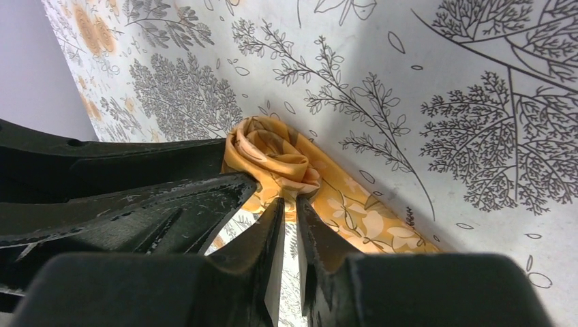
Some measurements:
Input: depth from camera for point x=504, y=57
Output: 8.4 cm.
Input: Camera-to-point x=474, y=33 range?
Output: 8.6 cm.
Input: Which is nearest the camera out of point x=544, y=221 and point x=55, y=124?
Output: Point x=544, y=221.
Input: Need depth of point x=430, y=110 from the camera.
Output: 10.4 cm.
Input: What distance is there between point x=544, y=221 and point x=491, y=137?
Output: 3.3 cm.
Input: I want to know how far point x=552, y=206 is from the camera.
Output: 9.3 cm.
